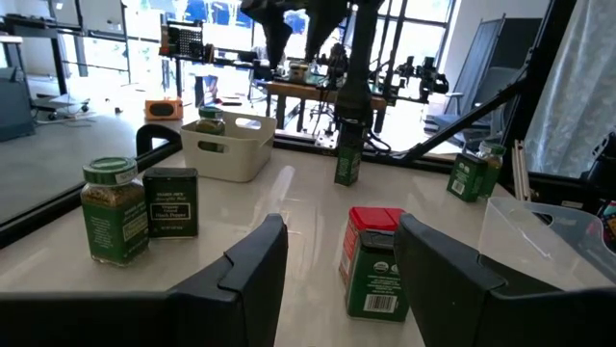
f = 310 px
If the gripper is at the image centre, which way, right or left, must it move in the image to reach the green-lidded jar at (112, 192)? left
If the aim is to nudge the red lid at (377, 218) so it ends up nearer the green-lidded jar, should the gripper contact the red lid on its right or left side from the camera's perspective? right
